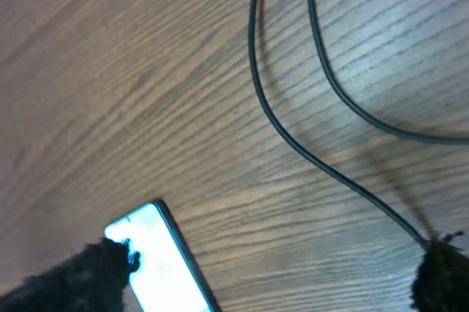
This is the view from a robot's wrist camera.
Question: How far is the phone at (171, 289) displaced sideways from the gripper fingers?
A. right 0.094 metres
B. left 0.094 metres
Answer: B. left 0.094 metres

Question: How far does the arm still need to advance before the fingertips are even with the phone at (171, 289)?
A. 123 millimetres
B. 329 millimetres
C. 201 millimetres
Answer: A. 123 millimetres

